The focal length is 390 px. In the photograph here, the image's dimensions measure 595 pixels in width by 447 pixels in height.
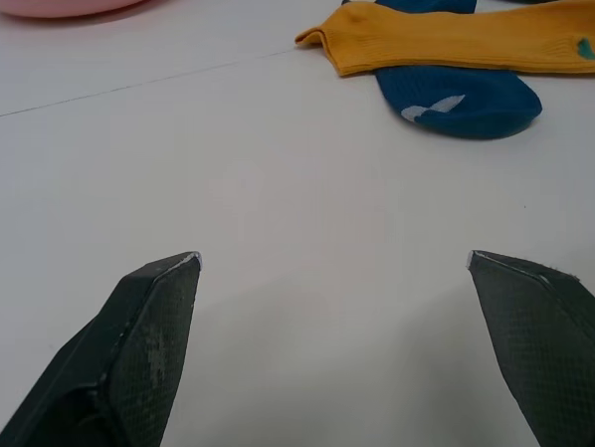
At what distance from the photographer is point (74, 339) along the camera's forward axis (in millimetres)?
61

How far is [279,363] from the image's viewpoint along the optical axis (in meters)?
0.12

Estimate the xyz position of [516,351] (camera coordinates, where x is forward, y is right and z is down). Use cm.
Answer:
(7.9, 4.5, 2.6)

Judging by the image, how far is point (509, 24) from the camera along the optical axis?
27.4cm

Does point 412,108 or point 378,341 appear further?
point 412,108

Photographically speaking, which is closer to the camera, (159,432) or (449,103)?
(159,432)

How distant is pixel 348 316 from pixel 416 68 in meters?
0.18

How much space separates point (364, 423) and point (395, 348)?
0.083 feet

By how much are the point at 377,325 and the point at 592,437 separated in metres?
0.08

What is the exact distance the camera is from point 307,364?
0.12 m

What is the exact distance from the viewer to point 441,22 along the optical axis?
284mm

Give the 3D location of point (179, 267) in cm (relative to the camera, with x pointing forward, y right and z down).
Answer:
(8.4, -2.5, 0.9)

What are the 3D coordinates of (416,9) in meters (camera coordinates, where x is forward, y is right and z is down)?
(0.303, 0.092, -0.166)

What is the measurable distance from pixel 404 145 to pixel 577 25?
0.547ft

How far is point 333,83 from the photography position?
25.9 cm

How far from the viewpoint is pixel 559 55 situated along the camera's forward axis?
24.7cm

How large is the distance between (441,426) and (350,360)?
0.104 feet

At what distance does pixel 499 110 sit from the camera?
20.1cm

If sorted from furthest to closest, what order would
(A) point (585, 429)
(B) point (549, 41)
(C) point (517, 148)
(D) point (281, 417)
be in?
(B) point (549, 41), (C) point (517, 148), (D) point (281, 417), (A) point (585, 429)

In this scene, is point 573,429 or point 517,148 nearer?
point 573,429

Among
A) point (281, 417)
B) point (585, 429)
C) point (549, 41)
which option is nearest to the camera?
point (585, 429)

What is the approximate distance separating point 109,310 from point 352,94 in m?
0.22

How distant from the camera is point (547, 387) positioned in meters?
0.07
